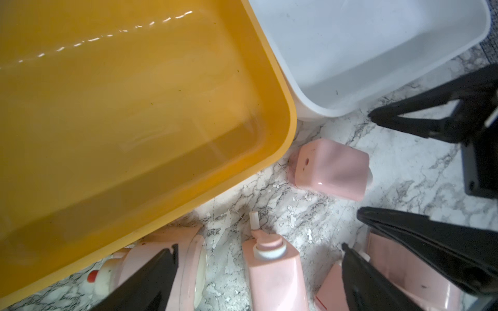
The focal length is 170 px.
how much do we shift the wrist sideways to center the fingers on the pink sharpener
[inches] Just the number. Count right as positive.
0.7
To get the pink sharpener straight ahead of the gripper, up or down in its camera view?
down
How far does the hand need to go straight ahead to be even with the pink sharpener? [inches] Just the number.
1.3
